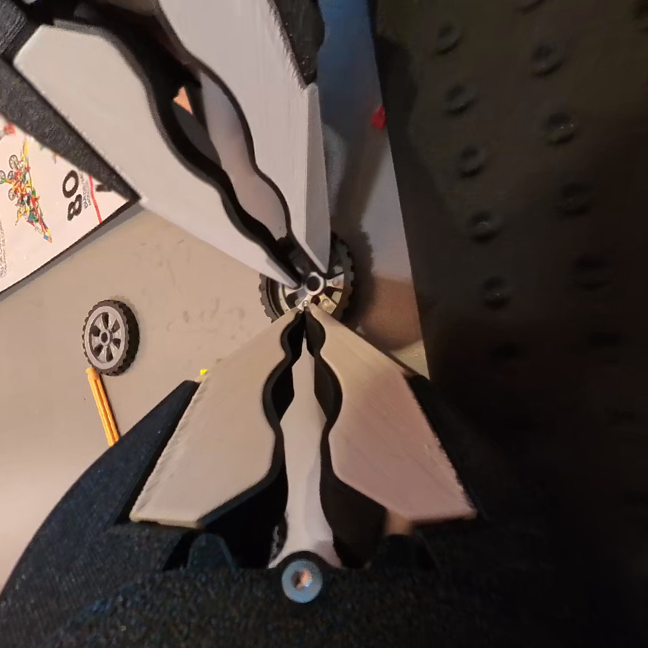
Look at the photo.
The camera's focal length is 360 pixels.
I'd like the distance from the camera to pixel 30,2.
A: 4.0 cm
B: 18.8 cm
C: 8.7 cm
D: 40.6 cm
Answer: C: 8.7 cm
Pixel 559,418 is how far from the small wheel @ 310,282?
A: 45.2 cm
B: 21.0 cm
C: 4.5 cm
D: 9.8 cm
Answer: D: 9.8 cm
Can you tell how far the small wheel @ 310,282 is from the camera?
A: 32.1 cm
B: 15.1 cm
Answer: B: 15.1 cm
